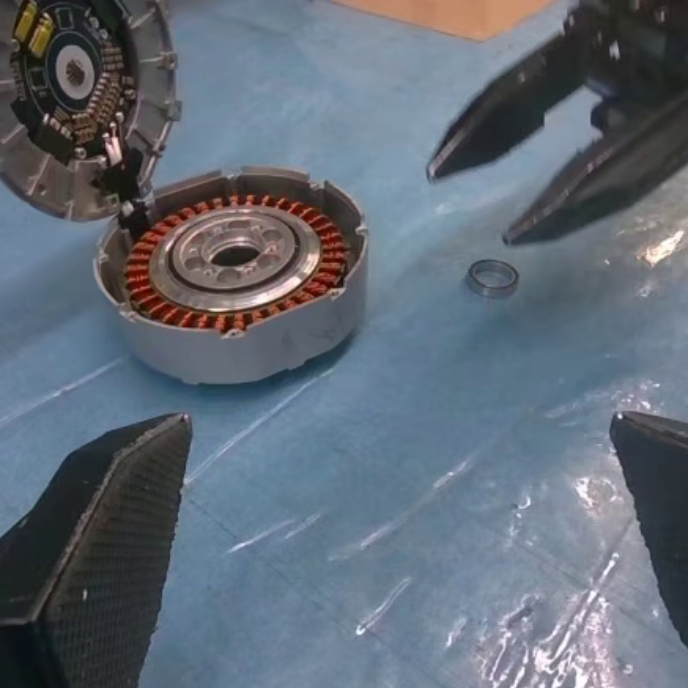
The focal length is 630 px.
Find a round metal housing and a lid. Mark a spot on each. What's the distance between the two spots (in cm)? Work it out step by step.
Round metal housing: pixel (243, 287), depth ≈ 20.4 cm
Lid: pixel (54, 77), depth ≈ 19.6 cm
Gap across the image ≈ 8.8 cm
Depth gap = 20.4 − 19.6 = 0.8 cm
Distance = √(gap across the image² + depth gap²) = √(8.8² + 0.8²) = 8.8 cm
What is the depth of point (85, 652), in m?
0.07
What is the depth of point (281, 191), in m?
0.24
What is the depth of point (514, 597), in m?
0.15
